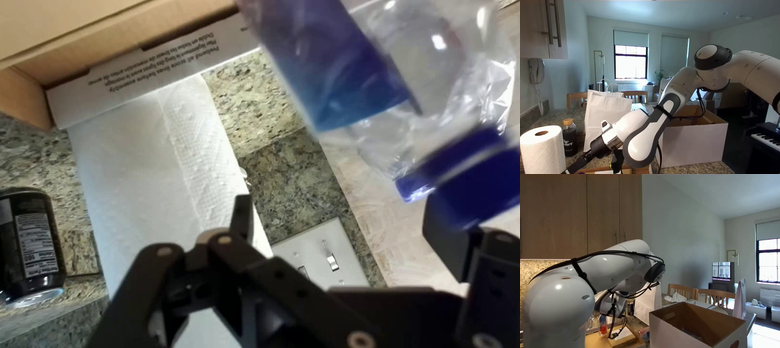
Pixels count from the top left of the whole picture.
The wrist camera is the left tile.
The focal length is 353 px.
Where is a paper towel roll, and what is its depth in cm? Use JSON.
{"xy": [153, 150], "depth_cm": 25.9}
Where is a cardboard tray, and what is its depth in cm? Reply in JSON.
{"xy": [78, 106], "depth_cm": 26.3}
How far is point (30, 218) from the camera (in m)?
0.386
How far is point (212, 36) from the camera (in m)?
0.266
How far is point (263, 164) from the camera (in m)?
0.563
